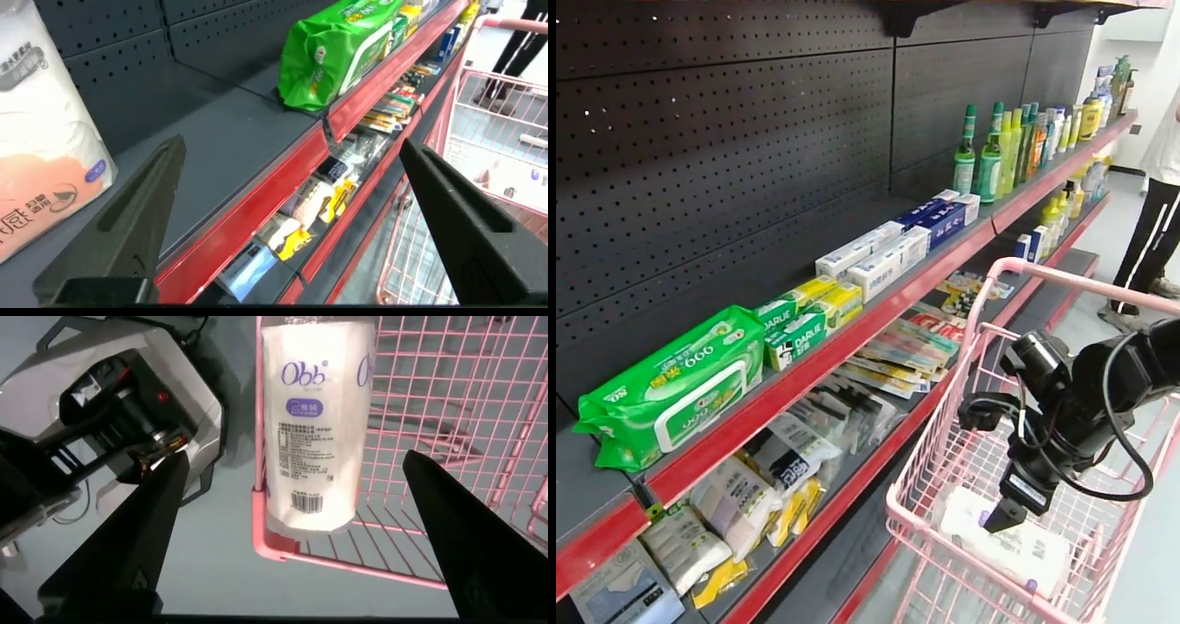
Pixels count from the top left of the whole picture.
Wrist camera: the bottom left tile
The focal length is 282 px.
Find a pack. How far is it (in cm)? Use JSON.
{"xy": [317, 420], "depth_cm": 18.4}
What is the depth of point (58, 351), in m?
0.700
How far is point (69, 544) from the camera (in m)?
1.260
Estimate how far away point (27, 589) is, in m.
1.443
